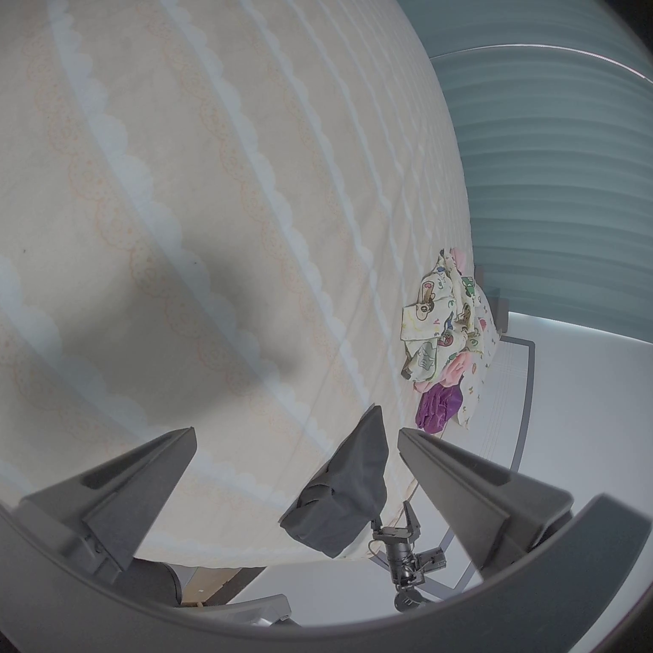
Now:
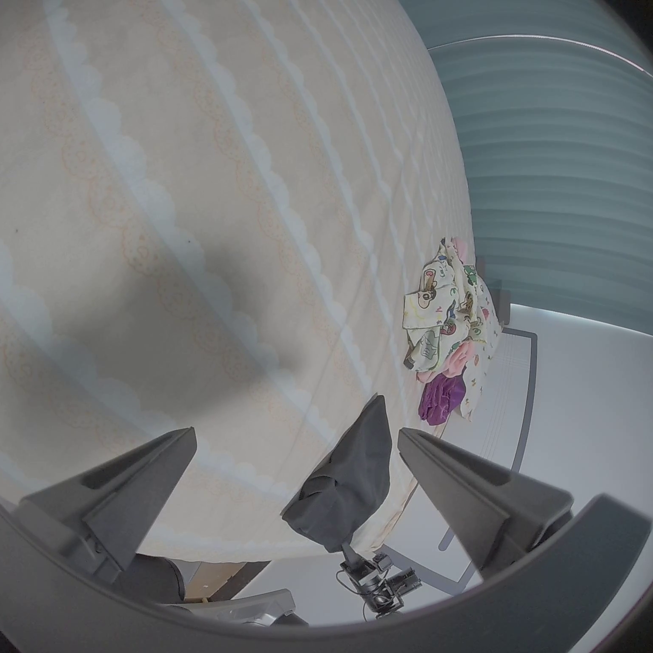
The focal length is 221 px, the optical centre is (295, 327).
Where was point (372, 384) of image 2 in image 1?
[370, 395]
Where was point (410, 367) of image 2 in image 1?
[407, 377]
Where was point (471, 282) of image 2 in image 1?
[469, 294]
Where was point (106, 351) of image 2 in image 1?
[115, 369]
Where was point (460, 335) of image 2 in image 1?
[458, 346]
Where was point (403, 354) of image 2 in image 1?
[401, 365]
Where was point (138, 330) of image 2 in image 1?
[145, 349]
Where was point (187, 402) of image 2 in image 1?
[192, 416]
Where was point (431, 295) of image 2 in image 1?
[429, 307]
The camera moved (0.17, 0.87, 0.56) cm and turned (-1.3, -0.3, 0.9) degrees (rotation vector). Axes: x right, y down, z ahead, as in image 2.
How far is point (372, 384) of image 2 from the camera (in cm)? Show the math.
Match in image 1: (370, 395)
Lens distortion: small
With the camera's turn undone = (370, 395) rotated by (1.3, 0.3, -0.9) degrees = (372, 388)
Parallax in y = 388 - 384 = 4 px, too small to triangulate
Depth by eye ≈ 27.7 cm
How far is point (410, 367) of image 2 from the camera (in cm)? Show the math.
Match in image 1: (407, 377)
Lens distortion: too large to triangulate
Depth by eye ≈ 35.7 cm
